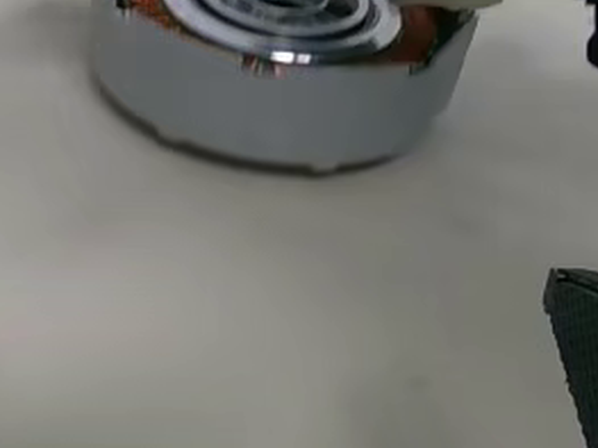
What is the depth value of the surface at column 169, row 21 (mm)? A rough figure will do. approximately 200 mm
what is distance of the surface at column 310, row 12 to the camera
[mm] A rough figure will do. approximately 211 mm
Please tell me the depth of the surface at column 446, row 196 as seen from the camera. [mm] A rough figure will do. approximately 209 mm
Which one's nearer, the surface at column 580, row 371 or the surface at column 460, row 205? the surface at column 580, row 371
Need depth of the surface at column 142, row 89 from the camera. [mm] A rough figure will do. approximately 196 mm
From this vantage point, how far off is the surface at column 233, row 83 (mm)? A rough figure will do. approximately 187 mm
